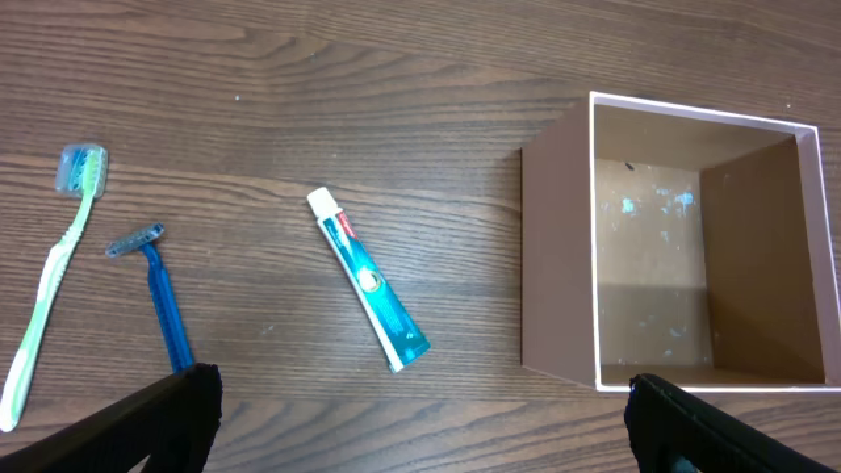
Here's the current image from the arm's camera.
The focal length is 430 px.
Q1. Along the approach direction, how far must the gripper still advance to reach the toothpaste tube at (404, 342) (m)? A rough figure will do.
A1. 0.18 meters.

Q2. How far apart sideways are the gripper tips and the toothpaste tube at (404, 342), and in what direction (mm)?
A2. Left: 13 millimeters.

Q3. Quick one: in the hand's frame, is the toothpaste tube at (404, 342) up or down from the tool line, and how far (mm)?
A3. Down: 135 millimeters.

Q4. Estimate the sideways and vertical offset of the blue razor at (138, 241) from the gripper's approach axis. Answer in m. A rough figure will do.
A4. Left: 0.19 meters, then down: 0.05 meters.

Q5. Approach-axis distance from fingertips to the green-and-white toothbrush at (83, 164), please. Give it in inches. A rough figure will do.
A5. 8 inches.

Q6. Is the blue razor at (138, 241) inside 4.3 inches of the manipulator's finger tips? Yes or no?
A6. No.

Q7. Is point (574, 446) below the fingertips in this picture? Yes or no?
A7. Yes.

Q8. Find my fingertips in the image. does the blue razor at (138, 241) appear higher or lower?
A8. Higher.

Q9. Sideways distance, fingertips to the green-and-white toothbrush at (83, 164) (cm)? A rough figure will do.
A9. Left: 23 centimeters.

